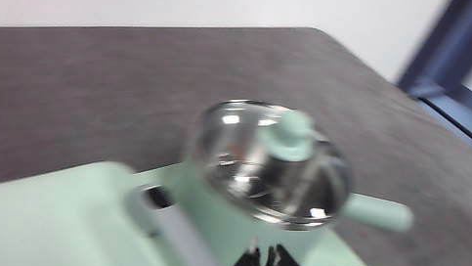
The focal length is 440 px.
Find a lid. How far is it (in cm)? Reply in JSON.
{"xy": [261, 153], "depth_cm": 41.7}
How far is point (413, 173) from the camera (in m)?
0.765
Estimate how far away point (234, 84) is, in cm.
76.9
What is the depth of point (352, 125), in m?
0.813
